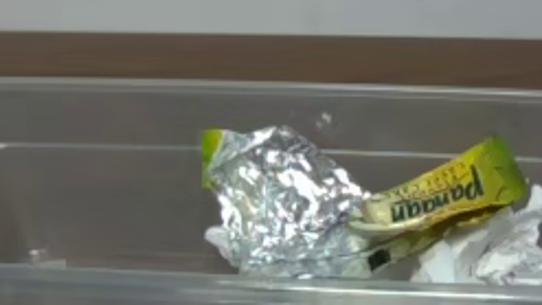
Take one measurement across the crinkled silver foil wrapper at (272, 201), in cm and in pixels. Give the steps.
True size ≈ 6.4 cm
Edges: (220, 201), (360, 201)
Apparent size = 360 − 220 = 140 px
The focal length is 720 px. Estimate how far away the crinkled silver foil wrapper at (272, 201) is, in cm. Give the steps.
Distance = focal length × true size / apparent size = 720 × 6.4 / 140 = 32.9 cm
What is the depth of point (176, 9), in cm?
60.0
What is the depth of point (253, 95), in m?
0.32
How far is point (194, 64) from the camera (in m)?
0.56
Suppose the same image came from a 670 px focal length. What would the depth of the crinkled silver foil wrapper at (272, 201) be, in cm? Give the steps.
Distance = focal length × true size / apparent size = 670 × 6.4 / 140 = 30.6 cm
